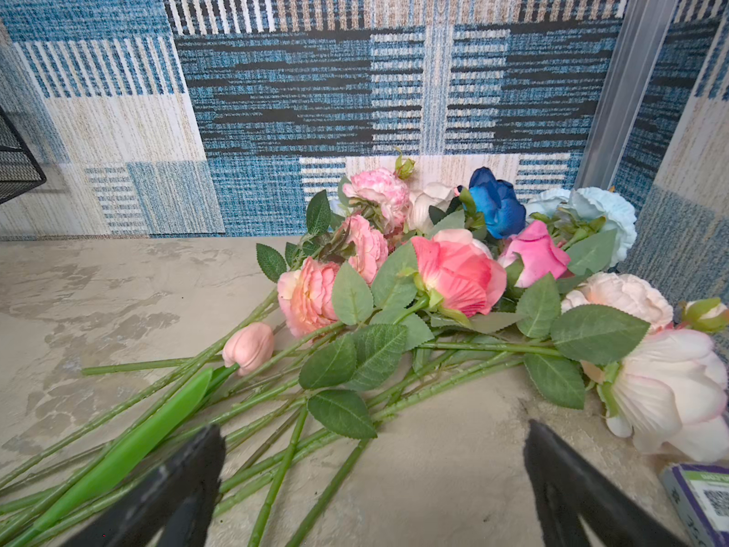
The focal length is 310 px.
Question: Could you figure out which of pixel (717, 49) and the flowers at (453, 279) is farther away? Tell me briefly.
Answer: Looks like pixel (717, 49).

Question: Checking: how far is pixel (599, 411) from my camera right now (centimetres)? Tell me briefly.
Answer: 22.8 cm from the camera.

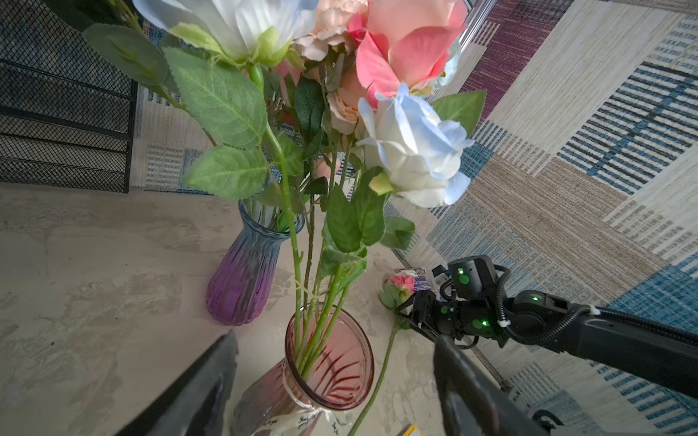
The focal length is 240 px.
Question: Could you figure out which of the pinkish vase at (328, 363) and the purple vase at (245, 271) is farther away? Tell me briefly.
Answer: Looks like the purple vase.

Question: Checking: how far is pixel (115, 87) from my camera right now (centimetres)? Tell me briefly.
Answer: 43.2 cm from the camera.

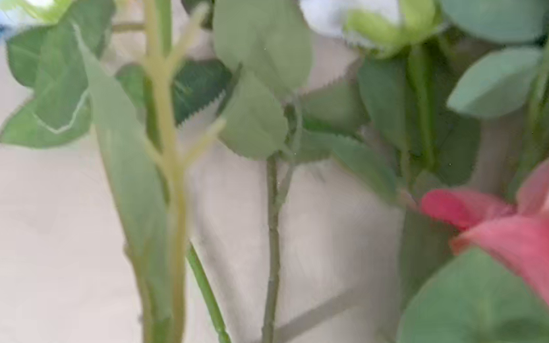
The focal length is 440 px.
Question: Could you figure out which of pixel (470, 12) and pixel (92, 289) is farther away? Tell me briefly.
Answer: Looks like pixel (92, 289).

Question: Checking: how far is pixel (311, 60) from my camera right now (centimetres)? Tell me briefly.
Answer: 21.0 cm from the camera.

